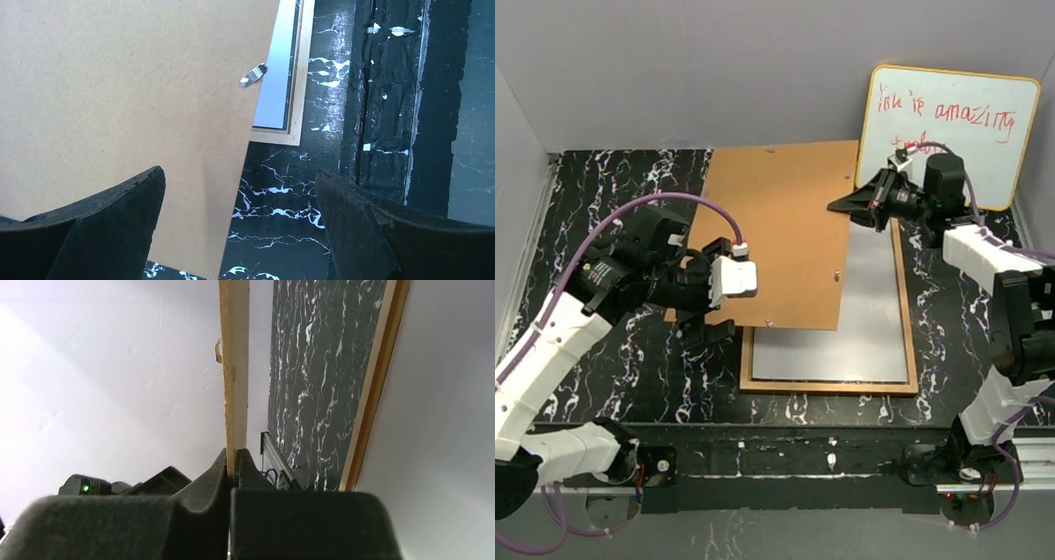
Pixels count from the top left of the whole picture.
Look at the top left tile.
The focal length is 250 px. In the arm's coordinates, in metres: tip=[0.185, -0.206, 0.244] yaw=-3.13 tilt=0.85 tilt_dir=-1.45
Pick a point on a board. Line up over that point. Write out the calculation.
Board: at (128, 87)
Going straight down, the gripper lands at: (259, 149)
Gap right in the picture ≈ -0.094 m
Gap up in the picture ≈ 0.059 m
Picture right, in the arm's axes = (cos(yaw), sin(yaw)) = (cos(-3.13), sin(-3.13)) = (-1.000, -0.012)
Picture up, in the arm's axes = (-sin(yaw), cos(yaw)) = (0.012, -1.000)
Move = gap right × picture right + gap up × picture up = -0.094 × (-1.000, -0.012) + 0.059 × (0.012, -1.000) = (0.095, -0.058) m
Target = tip + move = (0.185, -0.206) + (0.095, -0.058) = (0.280, -0.264) m
Distance to move = √(0.095² + (-0.058)²) = 0.111 m
Lined up to begin with (within 0.02 m)? 0.111 ≥ 0.02, so no
